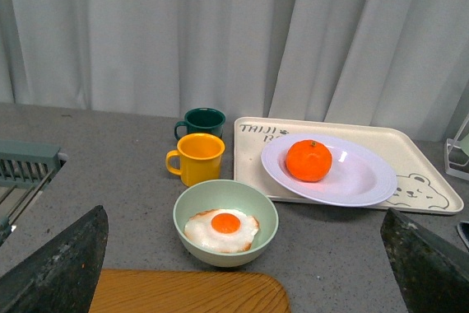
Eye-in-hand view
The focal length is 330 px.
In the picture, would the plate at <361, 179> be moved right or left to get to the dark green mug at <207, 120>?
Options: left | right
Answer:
left
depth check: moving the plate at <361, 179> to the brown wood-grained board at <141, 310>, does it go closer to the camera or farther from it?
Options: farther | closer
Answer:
closer
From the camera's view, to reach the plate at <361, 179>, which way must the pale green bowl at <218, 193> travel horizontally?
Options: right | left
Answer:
right
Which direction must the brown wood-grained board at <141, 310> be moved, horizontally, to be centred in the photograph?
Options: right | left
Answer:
right
